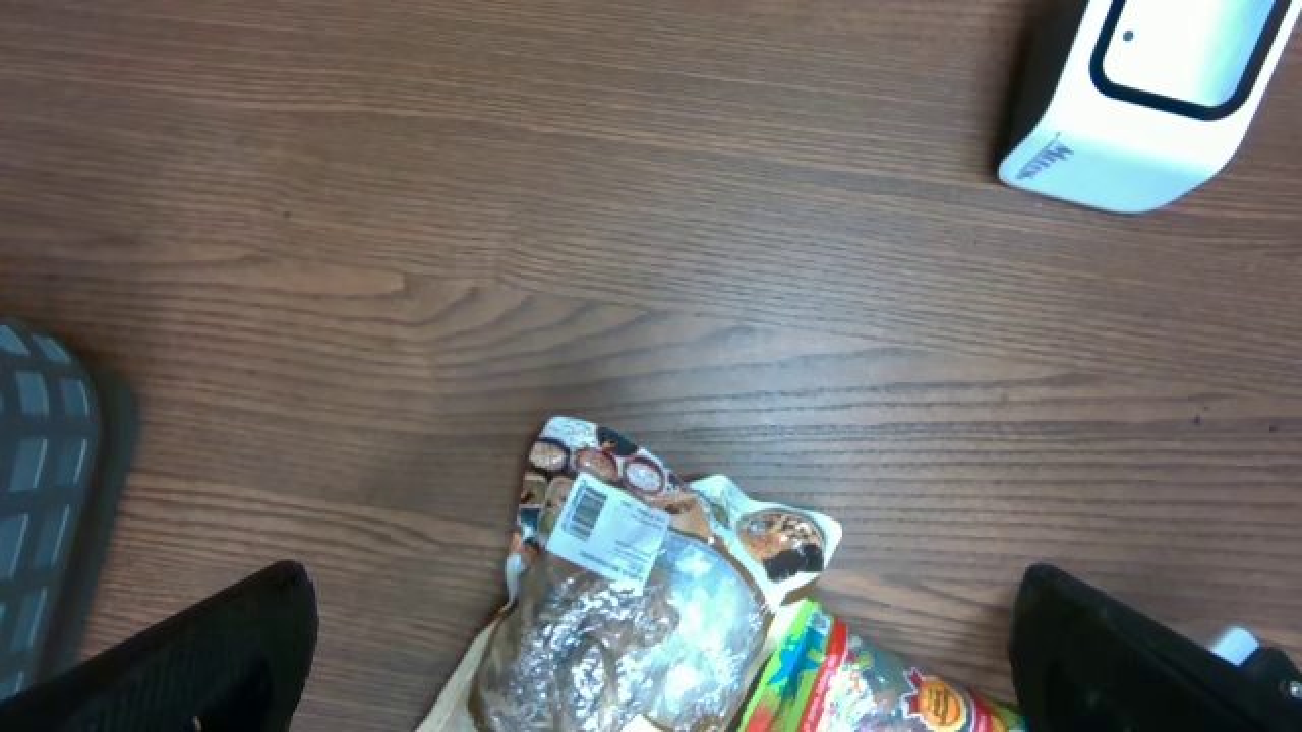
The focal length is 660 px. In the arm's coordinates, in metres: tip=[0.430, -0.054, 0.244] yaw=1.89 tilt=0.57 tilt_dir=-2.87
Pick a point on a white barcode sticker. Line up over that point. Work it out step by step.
White barcode sticker: at (607, 535)
Going straight down, the gripper lands at: (638, 490)
Gap right in the picture ≈ -0.013 m
Gap up in the picture ≈ -0.021 m
Picture right, in the arm's axes = (cos(yaw), sin(yaw)) = (cos(1.89), sin(1.89)) = (-0.314, 0.949)
Picture up, in the arm's axes = (-sin(yaw), cos(yaw)) = (-0.949, -0.314)
Move = gap right × picture right + gap up × picture up = -0.013 × (-0.314, 0.949) + (-0.021) × (-0.949, -0.314) = (0.024, -0.006) m
New position = tip + move = (0.430, -0.054) + (0.024, -0.006) = (0.454, -0.060) m
Distance to move = √(0.024² + (-0.006)²) = 0.025 m
Lined up before moving (within 0.02 m)? 0.025 ≥ 0.02, so no
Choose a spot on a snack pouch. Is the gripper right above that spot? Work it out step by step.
Snack pouch: at (666, 568)
Going straight down, the gripper lands at: (638, 490)
Gap right in the picture ≈ 0.014 m
Gap up in the picture ≈ -0.035 m
Picture right, in the arm's axes = (cos(yaw), sin(yaw)) = (cos(1.89), sin(1.89)) = (-0.314, 0.949)
Picture up, in the arm's axes = (-sin(yaw), cos(yaw)) = (-0.949, -0.314)
Move = gap right × picture right + gap up × picture up = 0.014 × (-0.314, 0.949) + (-0.035) × (-0.949, -0.314) = (0.029, 0.024) m
New position = tip + move = (0.430, -0.054) + (0.029, 0.024) = (0.459, -0.030) m
Distance to move = √(0.029² + 0.024²) = 0.038 m
Lined up (within 0.02 m)? 0.038 ≥ 0.02, so no
